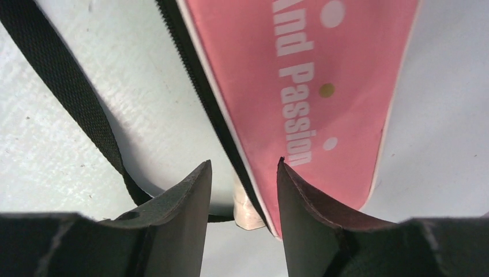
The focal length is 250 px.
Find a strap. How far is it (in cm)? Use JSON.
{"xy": [38, 40], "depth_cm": 12.6}
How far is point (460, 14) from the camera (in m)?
0.177
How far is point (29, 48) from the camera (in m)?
0.127
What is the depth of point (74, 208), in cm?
18.2
